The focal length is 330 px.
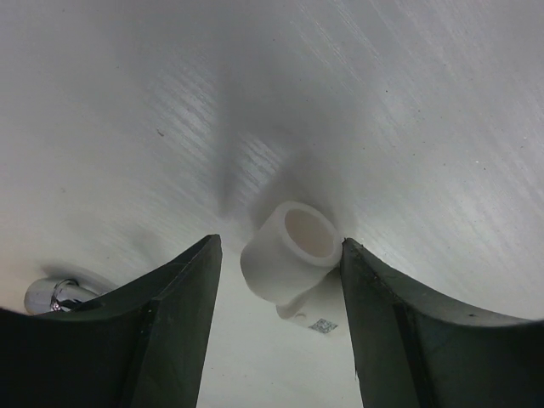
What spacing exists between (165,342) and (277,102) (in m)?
0.085

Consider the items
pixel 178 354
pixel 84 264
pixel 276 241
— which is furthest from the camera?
pixel 84 264

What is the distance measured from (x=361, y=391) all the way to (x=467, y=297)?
0.374 ft

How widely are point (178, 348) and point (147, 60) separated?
0.303 ft

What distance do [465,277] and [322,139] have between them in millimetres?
116

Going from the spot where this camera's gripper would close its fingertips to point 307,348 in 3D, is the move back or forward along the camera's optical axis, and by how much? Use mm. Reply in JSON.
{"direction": "forward", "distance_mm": 89}

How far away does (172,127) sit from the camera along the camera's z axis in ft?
0.419

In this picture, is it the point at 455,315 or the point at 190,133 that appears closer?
the point at 455,315

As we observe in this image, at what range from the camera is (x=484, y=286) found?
0.594 feet

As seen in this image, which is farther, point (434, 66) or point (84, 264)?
point (84, 264)

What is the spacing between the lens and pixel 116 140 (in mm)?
133

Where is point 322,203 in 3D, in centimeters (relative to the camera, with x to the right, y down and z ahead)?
(2.1, 0.0, 14.9)

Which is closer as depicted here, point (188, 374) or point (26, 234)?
point (188, 374)

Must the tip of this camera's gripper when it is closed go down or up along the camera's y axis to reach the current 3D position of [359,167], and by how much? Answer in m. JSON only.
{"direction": "up", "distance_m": 0.034}

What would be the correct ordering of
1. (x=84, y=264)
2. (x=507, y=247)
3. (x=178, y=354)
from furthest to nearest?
(x=84, y=264)
(x=507, y=247)
(x=178, y=354)

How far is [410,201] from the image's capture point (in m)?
0.145

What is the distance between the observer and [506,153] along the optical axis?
0.127m

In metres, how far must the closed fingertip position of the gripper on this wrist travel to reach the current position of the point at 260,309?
0.076

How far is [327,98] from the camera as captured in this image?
117 millimetres

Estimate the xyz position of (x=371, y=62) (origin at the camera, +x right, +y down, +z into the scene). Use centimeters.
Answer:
(3.1, -4.7, 10.8)

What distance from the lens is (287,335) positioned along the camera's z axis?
0.747 ft

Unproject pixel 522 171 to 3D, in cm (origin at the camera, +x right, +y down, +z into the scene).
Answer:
(9.9, -1.3, 13.2)

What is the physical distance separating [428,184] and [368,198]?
25 millimetres

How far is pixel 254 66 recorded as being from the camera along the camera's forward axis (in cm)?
11.1

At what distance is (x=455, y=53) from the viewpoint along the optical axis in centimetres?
10.5

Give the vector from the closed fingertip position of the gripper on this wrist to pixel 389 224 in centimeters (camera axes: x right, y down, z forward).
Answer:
(5.2, -1.0, 0.6)

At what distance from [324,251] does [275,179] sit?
36 mm
